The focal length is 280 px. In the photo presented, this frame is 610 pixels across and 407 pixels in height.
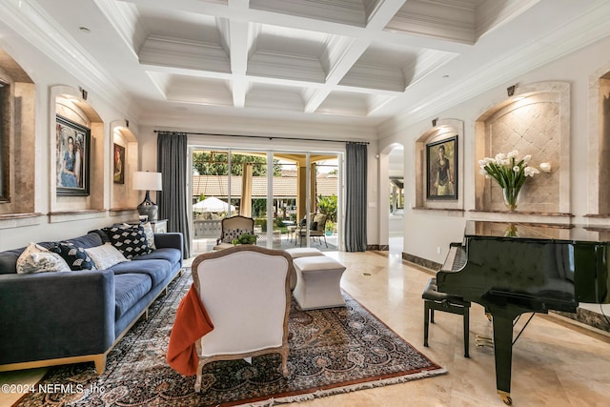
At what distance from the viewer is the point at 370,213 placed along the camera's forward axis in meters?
7.03

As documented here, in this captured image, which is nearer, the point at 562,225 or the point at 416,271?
the point at 562,225

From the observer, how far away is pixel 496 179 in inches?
145

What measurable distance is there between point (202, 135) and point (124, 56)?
259 centimetres

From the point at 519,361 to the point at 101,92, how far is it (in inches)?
226

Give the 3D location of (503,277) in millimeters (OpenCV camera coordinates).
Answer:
(1267, 474, 1803)

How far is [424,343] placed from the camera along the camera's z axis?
7.97 ft

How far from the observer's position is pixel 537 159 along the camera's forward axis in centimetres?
352

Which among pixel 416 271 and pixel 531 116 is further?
pixel 416 271

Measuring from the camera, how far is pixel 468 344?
7.41 feet

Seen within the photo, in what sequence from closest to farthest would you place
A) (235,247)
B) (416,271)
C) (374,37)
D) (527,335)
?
(235,247) → (527,335) → (374,37) → (416,271)

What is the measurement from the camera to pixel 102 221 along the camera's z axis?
4.15 m

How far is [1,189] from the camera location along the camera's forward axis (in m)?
2.54

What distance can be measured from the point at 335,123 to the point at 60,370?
19.5ft

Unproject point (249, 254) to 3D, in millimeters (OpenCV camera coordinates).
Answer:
(-346, 319, 1755)

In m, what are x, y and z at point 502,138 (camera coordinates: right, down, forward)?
(2.80, -0.92, 4.00)

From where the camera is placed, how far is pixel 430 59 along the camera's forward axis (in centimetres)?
398

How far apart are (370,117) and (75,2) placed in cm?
499

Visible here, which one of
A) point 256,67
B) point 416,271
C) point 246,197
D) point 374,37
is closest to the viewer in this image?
point 374,37

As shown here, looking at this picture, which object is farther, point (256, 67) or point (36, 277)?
point (256, 67)

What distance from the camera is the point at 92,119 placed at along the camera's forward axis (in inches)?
160

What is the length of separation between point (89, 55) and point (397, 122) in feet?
17.5

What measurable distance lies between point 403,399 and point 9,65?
4.14 metres
